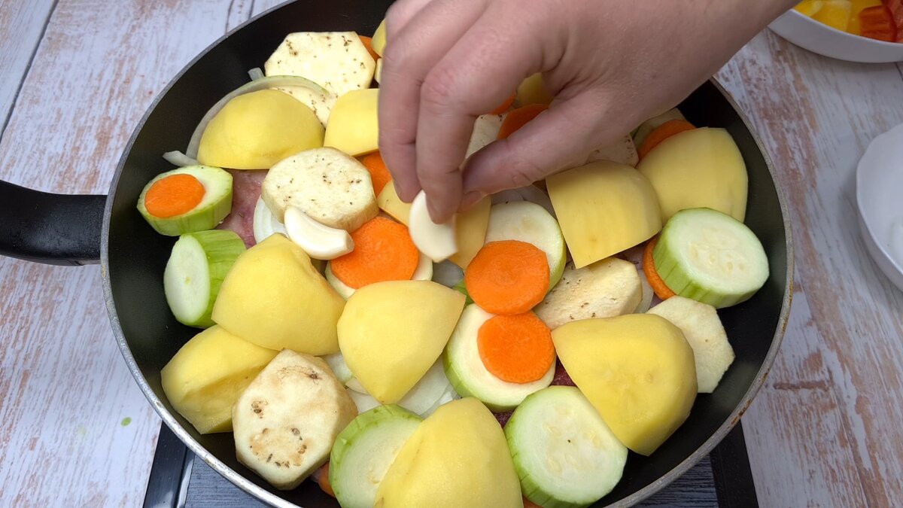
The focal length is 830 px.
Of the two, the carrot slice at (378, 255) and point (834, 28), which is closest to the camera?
It's the carrot slice at (378, 255).

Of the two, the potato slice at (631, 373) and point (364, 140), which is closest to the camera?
It's the potato slice at (631, 373).

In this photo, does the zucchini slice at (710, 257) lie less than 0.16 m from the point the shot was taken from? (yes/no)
No

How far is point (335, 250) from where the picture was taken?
It's 0.336 m away.

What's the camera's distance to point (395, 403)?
About 0.323 m.

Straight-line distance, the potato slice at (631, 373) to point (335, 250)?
About 0.125 m apart.

